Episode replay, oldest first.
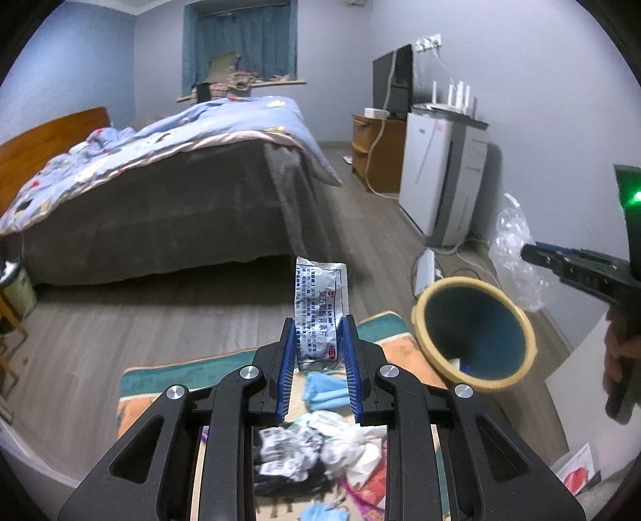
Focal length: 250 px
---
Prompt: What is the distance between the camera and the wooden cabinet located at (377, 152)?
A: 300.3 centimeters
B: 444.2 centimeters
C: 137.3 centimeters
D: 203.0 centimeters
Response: C

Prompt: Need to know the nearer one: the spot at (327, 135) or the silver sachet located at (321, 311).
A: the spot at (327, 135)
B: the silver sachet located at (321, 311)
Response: B

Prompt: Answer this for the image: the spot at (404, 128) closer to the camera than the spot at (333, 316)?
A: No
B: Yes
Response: A

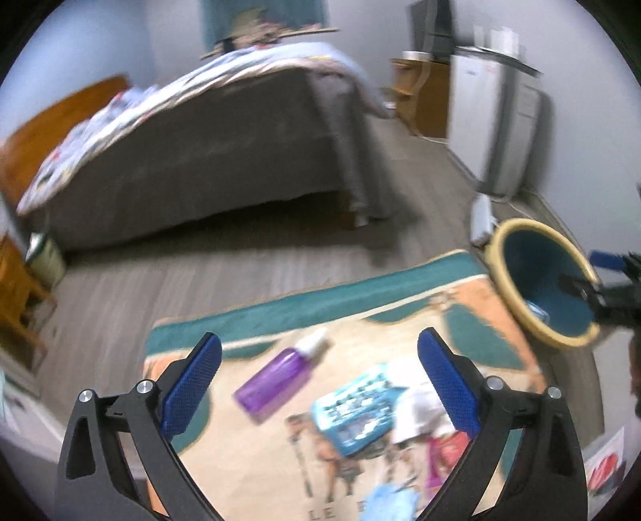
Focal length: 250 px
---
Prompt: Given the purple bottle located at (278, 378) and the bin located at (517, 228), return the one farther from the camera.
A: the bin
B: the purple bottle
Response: A

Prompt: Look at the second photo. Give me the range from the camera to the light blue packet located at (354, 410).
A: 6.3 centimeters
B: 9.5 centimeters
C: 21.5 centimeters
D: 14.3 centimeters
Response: C

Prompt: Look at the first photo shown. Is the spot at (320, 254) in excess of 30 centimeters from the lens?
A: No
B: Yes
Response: B

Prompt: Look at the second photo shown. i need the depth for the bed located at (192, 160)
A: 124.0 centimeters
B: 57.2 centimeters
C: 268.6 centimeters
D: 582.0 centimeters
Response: B

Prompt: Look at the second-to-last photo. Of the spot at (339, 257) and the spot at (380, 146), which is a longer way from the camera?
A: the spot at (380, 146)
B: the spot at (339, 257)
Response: A

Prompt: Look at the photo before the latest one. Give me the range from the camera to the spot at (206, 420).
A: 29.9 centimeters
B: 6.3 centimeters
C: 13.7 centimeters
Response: B

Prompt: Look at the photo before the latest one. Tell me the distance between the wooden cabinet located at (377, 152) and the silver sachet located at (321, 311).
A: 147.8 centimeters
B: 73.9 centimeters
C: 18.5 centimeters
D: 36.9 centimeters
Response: A

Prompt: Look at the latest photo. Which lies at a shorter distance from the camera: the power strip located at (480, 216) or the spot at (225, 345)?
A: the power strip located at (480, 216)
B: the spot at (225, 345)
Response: B

